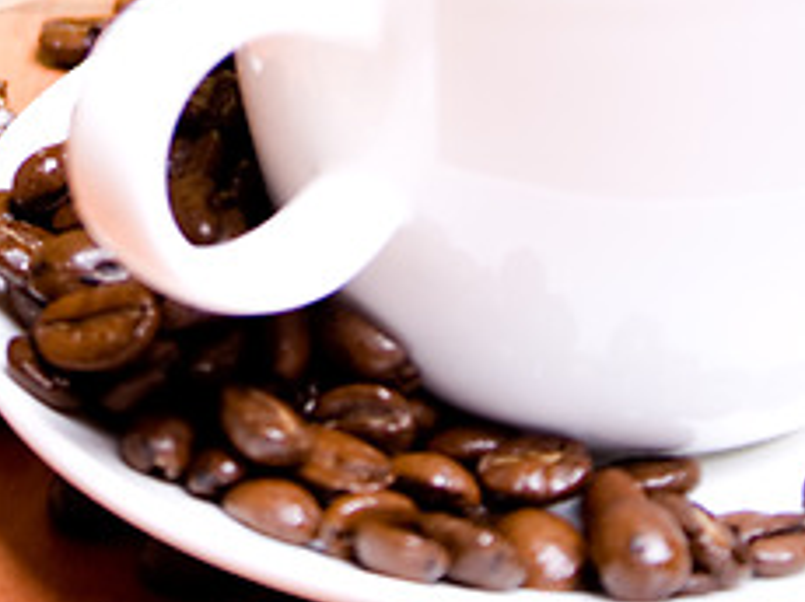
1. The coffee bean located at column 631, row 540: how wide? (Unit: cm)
0.8
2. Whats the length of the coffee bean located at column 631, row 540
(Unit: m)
0.012
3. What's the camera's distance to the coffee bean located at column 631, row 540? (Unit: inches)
13.2
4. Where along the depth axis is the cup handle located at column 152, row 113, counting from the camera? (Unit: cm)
33.3
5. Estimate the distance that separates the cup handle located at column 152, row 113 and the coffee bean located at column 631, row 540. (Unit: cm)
5.7
